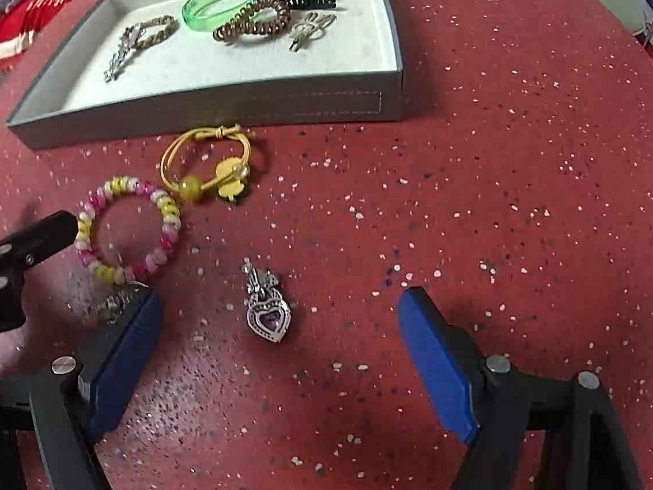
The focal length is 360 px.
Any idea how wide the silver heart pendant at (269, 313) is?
I'd put it at 17 mm.
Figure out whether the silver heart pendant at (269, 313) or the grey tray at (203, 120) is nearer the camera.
The silver heart pendant is closer.
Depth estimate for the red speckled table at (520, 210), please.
Roughly 148 mm.
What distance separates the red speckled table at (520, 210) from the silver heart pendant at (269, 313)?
It's about 132 mm.
